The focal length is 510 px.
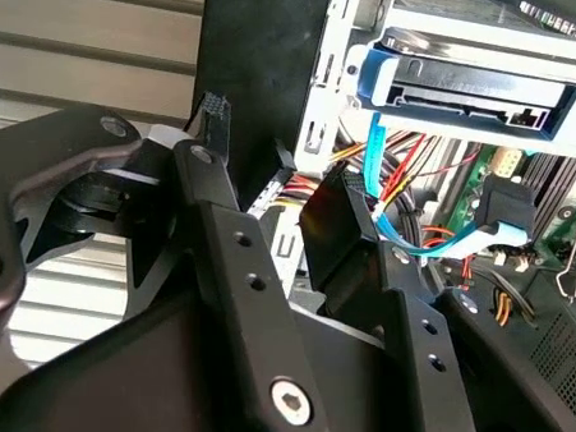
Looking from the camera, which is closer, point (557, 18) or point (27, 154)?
point (27, 154)

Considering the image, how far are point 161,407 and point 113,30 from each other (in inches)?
11.80

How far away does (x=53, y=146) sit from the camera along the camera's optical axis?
0.087 meters

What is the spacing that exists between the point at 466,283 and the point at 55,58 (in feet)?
1.047

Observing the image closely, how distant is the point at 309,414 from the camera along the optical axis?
0.065 metres

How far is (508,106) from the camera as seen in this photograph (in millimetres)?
186

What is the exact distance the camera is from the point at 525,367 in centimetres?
10.4

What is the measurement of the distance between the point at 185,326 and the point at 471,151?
325 mm

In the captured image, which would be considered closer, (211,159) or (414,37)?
(211,159)

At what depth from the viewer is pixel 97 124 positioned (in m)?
0.100

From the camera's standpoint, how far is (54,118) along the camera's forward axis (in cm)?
9.4

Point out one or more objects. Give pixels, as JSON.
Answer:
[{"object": "thin blue data cable", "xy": [388, 229]}]

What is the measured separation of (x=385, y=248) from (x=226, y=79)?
71 millimetres

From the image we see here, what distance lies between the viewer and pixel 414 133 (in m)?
0.328

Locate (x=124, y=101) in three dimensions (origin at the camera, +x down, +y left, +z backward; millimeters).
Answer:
(-79, 113, -336)

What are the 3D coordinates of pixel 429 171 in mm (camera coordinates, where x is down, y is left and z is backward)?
(-32, -102, -376)

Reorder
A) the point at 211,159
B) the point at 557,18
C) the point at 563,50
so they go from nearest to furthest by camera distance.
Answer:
the point at 211,159
the point at 563,50
the point at 557,18

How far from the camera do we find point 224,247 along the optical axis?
84 mm
